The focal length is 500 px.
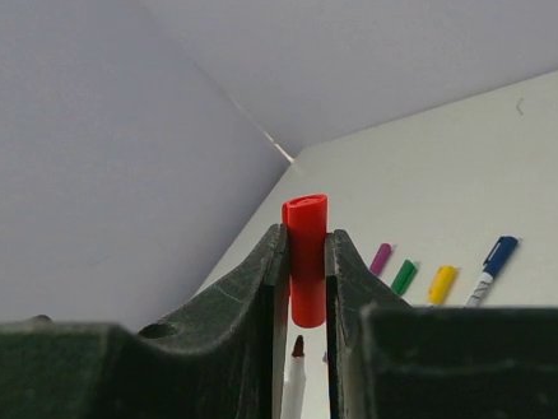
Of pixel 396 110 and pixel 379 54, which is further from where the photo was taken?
pixel 396 110

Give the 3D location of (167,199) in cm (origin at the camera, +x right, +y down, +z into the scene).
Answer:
(-18.8, -1.9, 88.0)

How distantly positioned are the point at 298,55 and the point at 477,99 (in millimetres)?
290

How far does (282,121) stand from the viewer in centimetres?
94.1

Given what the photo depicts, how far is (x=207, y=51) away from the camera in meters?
0.90

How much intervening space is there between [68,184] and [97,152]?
0.221 feet

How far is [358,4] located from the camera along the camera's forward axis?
642 mm

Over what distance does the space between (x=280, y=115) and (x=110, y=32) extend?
0.32 meters

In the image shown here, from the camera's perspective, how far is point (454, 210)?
1.670 feet

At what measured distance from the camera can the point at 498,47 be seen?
0.58m

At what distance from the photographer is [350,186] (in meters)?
0.71

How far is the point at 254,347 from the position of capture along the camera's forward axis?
8.4 centimetres

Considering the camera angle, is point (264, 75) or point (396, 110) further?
point (264, 75)

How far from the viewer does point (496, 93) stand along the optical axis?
61.1 centimetres

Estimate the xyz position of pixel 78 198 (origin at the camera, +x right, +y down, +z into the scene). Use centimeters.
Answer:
(-30.6, -1.9, 80.2)

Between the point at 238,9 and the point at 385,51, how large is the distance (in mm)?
248

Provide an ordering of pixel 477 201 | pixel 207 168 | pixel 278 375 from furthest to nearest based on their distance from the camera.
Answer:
1. pixel 207 168
2. pixel 477 201
3. pixel 278 375

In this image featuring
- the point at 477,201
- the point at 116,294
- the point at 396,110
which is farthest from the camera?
the point at 116,294

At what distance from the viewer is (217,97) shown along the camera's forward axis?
3.122ft

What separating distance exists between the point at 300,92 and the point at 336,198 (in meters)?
0.23

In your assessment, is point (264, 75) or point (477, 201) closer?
point (477, 201)

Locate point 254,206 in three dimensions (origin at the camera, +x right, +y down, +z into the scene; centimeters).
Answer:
(-4.6, -0.6, 97.4)

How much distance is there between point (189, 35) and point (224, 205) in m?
0.31
